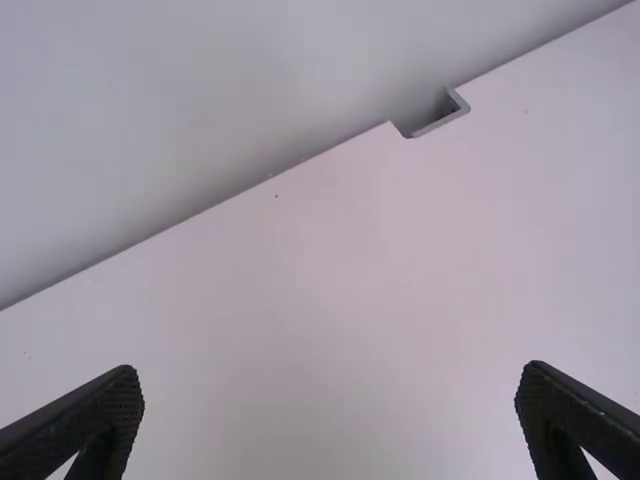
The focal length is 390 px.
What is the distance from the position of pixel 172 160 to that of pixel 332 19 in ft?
0.55

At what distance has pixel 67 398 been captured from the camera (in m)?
0.07

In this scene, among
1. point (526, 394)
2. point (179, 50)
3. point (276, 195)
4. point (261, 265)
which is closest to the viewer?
point (526, 394)

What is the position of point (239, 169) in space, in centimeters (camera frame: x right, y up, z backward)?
(-8.3, 6.9, -36.3)

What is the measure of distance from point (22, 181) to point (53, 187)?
19mm

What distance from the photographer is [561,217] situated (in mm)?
289

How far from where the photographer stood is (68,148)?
11.08 inches

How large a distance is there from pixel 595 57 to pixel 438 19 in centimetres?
15.7

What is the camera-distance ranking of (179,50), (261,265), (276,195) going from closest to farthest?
(179,50)
(261,265)
(276,195)

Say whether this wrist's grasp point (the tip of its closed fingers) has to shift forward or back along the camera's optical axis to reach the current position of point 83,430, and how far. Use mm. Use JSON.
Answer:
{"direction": "back", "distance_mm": 22}

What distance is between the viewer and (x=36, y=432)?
63mm

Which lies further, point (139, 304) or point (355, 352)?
point (139, 304)

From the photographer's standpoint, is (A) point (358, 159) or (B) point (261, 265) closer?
(B) point (261, 265)

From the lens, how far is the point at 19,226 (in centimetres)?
31.5

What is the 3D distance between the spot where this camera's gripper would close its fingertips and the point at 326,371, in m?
0.18

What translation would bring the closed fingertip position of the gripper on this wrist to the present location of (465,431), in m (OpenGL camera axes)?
(0.084, -0.081, -0.144)

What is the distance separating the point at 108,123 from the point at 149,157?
0.136 ft

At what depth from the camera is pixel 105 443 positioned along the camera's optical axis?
0.08 metres

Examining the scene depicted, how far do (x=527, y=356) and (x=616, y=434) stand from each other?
209 mm

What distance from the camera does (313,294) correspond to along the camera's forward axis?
0.975 feet

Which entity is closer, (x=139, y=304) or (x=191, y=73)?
(x=191, y=73)

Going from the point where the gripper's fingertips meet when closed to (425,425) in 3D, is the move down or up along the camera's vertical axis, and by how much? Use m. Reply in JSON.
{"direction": "down", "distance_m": 0.080}

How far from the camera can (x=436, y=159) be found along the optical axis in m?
0.33

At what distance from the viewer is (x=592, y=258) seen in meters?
0.27

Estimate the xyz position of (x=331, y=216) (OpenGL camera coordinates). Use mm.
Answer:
(2, 23, -326)

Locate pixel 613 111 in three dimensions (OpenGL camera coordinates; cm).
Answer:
(23.8, 11.1, -32.3)

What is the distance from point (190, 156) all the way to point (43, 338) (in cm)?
19.5
